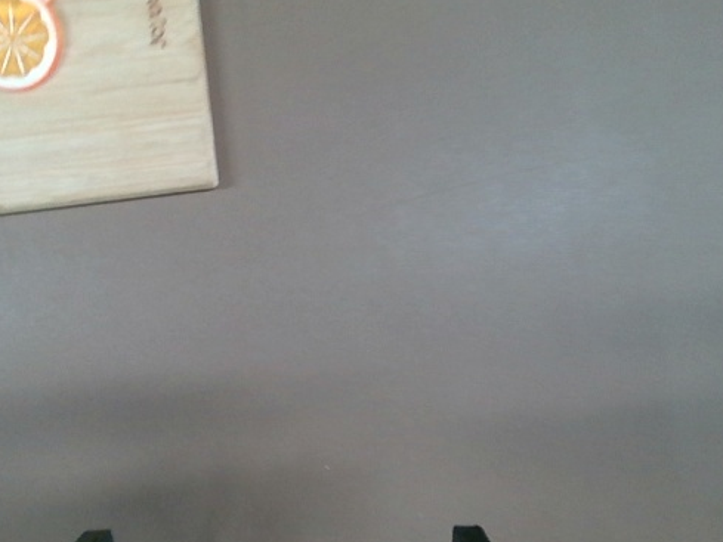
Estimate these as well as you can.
Query: Which side edge of the frame is the cutting board seen at <117, 127> farthest from: left or right?
(1) left
(2) right
Result: (2)
Query: If this photo were printed as a transparency, would the cutting board seen at <117, 127> appear on the right or left when viewed face-down?
(1) left
(2) right
Result: (2)
